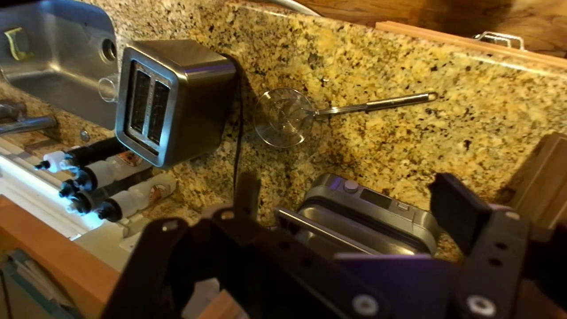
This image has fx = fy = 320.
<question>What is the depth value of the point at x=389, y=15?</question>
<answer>Close to 148 cm.</answer>
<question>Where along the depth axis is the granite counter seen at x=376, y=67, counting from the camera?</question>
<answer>The depth is 67 cm.</answer>
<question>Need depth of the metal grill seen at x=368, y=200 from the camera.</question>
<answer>Estimated at 71 cm.</answer>
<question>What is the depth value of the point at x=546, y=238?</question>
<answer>Looks like 11 cm.</answer>
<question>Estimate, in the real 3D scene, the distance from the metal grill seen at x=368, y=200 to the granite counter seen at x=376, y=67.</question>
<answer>Somewhere around 28 cm.</answer>
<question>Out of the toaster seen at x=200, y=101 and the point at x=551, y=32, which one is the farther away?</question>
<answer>It's the point at x=551, y=32.</answer>
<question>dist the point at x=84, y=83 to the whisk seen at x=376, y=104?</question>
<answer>About 137 cm, straight-line.</answer>
